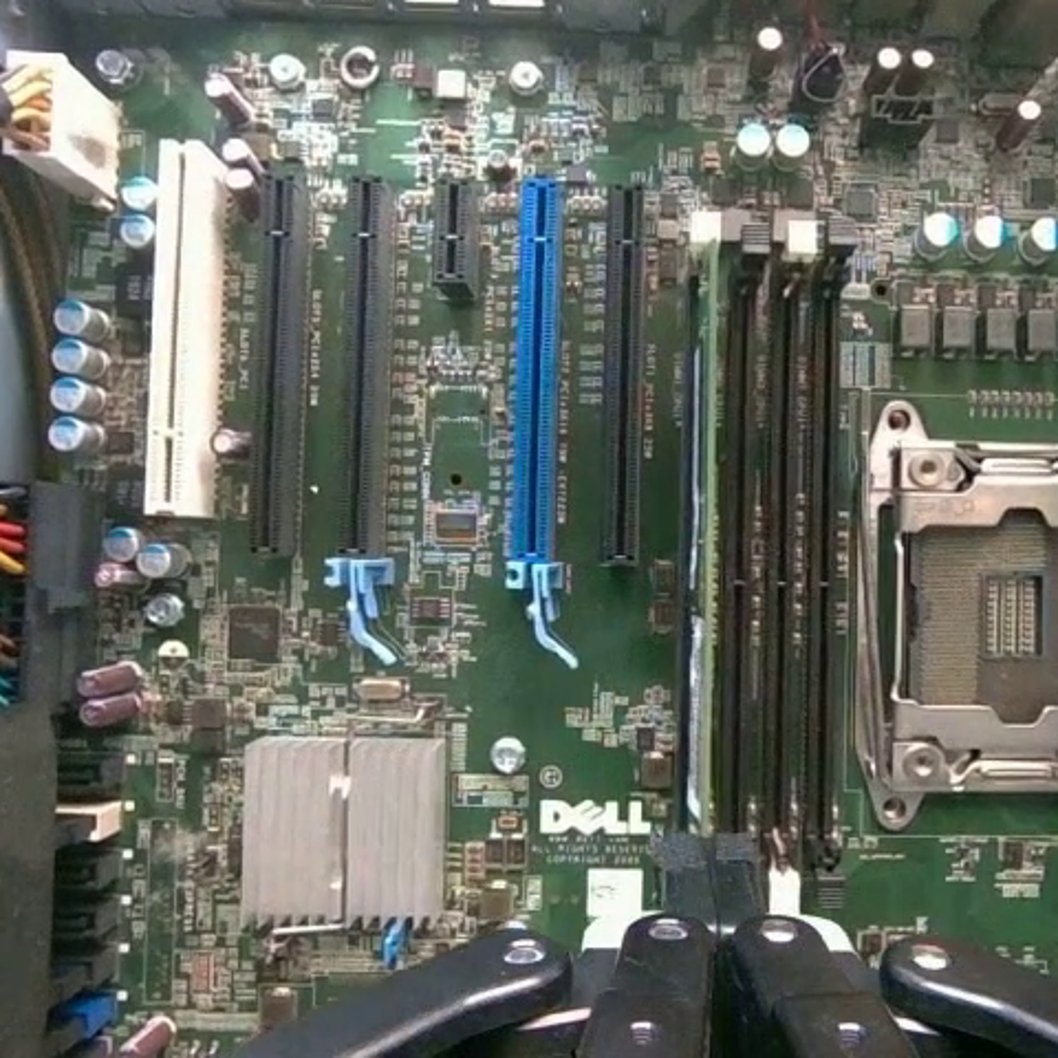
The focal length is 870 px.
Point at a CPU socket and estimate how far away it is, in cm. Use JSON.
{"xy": [1012, 640], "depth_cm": 21.0}
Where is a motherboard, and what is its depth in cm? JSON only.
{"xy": [803, 435], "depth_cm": 21.1}
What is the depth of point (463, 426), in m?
0.211
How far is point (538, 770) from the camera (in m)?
0.208
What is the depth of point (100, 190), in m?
0.203
